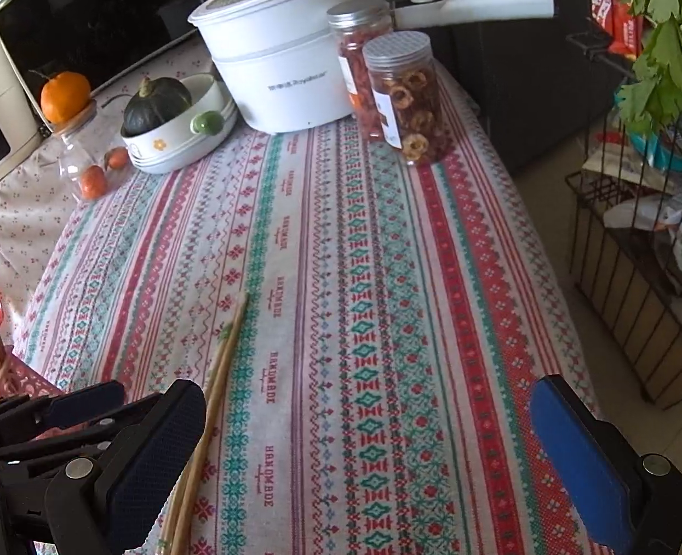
Could you estimate how far the spot at (670, 340) is from the camera? Approximately 12.8 in.
I'm trying to figure out if the spot at (319, 213) or the spot at (614, 359) is closer to the camera. Which? The spot at (319, 213).
Work out how far the spot at (160, 542) is from the spot at (526, 459). Approximately 9.6 in.
Looking at this photo, what's the depth of the spot at (303, 534)? Approximately 8.1 in.
